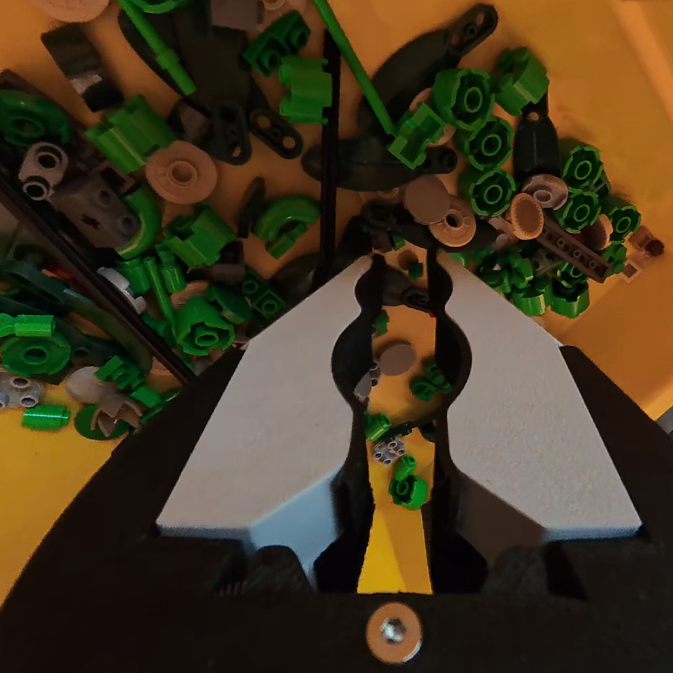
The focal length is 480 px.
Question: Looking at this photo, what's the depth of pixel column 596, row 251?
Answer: I'd say 6.5 inches.

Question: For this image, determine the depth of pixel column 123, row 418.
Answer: 6.7 inches, roughly.

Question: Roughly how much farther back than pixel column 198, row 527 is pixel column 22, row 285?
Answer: I'd say 2.6 inches.

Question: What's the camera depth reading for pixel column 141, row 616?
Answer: The depth is 2.4 inches.

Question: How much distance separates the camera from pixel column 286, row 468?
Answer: Pixel column 286, row 468 sits about 3.0 inches away.

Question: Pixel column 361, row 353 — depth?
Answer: Pixel column 361, row 353 sits about 4.2 inches away.

